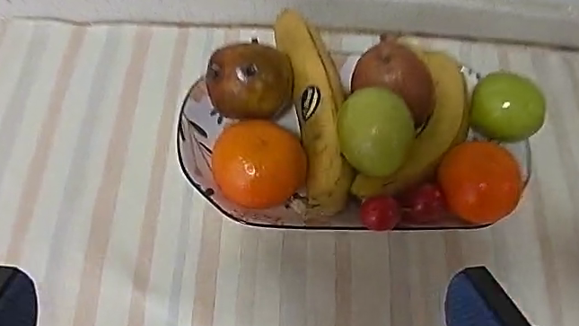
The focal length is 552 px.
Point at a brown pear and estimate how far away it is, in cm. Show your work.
Position in the image: (249, 78)
Edge pixels: (203, 80), (294, 80)
Span in the image = 294 − 203 = 91 px
Physical span ≈ 6.6 cm
Distance = focal length × physical span ÷ span in the image = 552 × 6.6 ÷ 91 = 40.0 cm
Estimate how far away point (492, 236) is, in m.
0.387
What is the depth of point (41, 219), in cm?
39.7
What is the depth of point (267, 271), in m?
0.377
